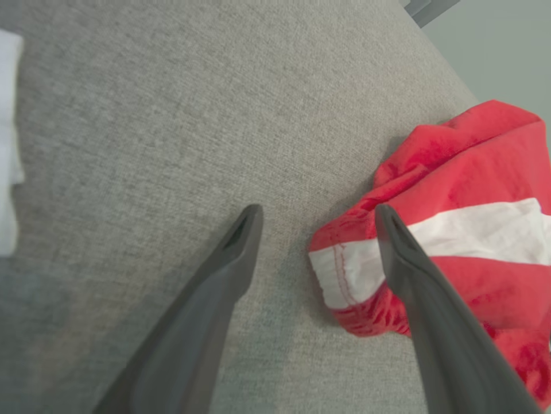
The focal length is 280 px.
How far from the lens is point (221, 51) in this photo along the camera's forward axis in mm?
118

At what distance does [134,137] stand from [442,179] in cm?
12.9

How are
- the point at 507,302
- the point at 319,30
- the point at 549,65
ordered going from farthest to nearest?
the point at 549,65, the point at 319,30, the point at 507,302

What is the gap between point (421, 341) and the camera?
6.4 cm

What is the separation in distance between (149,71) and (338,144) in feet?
0.30

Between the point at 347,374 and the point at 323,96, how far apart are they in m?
0.14

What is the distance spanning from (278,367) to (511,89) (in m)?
0.91

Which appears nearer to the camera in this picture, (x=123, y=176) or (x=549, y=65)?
(x=123, y=176)

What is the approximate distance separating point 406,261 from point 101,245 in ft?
0.29

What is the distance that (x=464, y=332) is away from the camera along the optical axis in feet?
0.19

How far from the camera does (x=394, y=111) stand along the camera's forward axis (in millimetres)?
184

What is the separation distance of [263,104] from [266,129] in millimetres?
12

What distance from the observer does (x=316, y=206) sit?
129 millimetres

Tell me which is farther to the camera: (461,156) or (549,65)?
(549,65)

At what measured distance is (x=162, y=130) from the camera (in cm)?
10.0

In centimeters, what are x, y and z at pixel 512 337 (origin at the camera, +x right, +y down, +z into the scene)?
(15.9, 8.9, 16.9)

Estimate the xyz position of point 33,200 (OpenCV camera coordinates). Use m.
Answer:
(-0.064, -0.002, 0.080)

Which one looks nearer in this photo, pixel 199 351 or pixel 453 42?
pixel 199 351

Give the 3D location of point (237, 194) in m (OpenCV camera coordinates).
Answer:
(-0.014, -0.005, 0.110)

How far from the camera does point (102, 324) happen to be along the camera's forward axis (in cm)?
8.4

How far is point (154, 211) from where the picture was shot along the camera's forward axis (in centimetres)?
9.5

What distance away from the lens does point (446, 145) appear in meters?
0.15

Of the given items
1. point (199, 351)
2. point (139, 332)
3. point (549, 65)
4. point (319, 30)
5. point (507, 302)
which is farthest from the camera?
point (549, 65)
